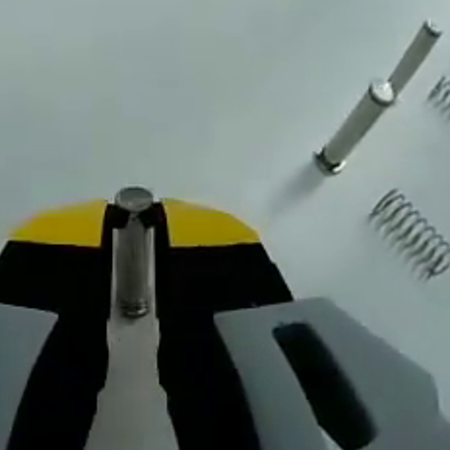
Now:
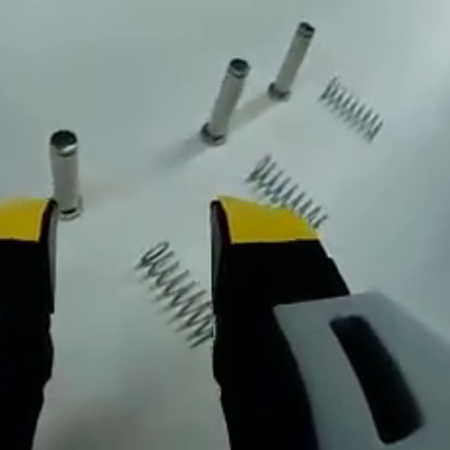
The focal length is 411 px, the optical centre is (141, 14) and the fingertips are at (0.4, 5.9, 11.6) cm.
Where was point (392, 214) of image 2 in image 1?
out of view
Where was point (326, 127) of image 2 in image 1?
[435, 133]
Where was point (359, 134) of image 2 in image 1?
out of view
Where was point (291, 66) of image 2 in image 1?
[406, 71]
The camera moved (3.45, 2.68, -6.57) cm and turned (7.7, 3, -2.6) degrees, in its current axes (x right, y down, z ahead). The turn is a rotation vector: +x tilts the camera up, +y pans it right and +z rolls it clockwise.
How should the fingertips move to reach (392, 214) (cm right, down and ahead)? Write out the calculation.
Same point in image 1: out of view, so can't triangulate
Depth: about 19.3 cm
Right of the camera: about 15.3 cm
Down from the camera: about 12.1 cm
From the fingertips = (right, down, depth) - fingertips = (15.3, 12.1, 19.3) - (0.4, 5.9, 11.6) = (14.9, 6.2, 7.7) cm
Between the fingers? no
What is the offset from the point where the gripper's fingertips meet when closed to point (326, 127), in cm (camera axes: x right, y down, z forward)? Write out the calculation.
Same point in image 1: (435, 133)
Lens distortion: too large to triangulate
Depth: about 25.1 cm
Right of the camera: about 12.6 cm
Down from the camera: about 7.7 cm
From the fingertips = (right, down, depth) - fingertips = (12.6, 7.7, 25.1) - (0.4, 5.9, 11.6) = (12.2, 1.8, 13.5) cm
Between the fingers? no
